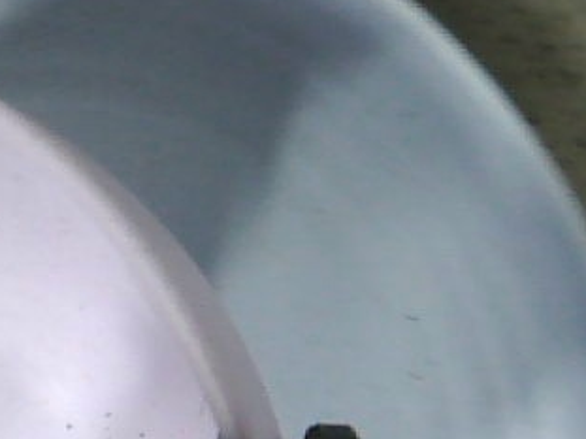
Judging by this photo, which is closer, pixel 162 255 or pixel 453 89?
pixel 162 255

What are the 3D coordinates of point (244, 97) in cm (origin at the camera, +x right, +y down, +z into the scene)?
(-0.8, -2.2, 16.8)

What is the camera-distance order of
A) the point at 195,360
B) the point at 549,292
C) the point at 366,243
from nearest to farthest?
the point at 195,360
the point at 549,292
the point at 366,243

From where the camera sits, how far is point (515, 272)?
0.14 metres

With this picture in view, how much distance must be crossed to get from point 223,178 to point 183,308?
75mm

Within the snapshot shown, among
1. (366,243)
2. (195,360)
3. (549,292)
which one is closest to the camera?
(195,360)

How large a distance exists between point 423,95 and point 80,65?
6.7 cm

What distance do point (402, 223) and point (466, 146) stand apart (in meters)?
0.02

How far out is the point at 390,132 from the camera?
0.507 ft

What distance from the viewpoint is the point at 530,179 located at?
5.54 inches

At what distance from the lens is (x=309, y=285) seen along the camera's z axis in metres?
0.17

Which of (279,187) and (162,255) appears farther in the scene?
(279,187)

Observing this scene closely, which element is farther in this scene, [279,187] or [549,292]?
[279,187]

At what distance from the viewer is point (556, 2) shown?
0.17 m

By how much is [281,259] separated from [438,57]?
45mm

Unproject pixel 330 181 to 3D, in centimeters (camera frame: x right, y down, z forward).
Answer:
(0.7, -0.6, 16.2)

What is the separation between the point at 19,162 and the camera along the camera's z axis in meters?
0.13

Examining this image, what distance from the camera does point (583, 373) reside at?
5.35 inches

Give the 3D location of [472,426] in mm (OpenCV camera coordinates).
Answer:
(29, 34, 152)

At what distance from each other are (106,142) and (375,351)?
0.07 meters

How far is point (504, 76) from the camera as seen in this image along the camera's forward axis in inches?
6.70

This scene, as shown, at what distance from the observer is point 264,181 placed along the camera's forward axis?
0.17m

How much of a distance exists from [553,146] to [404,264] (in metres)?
0.04
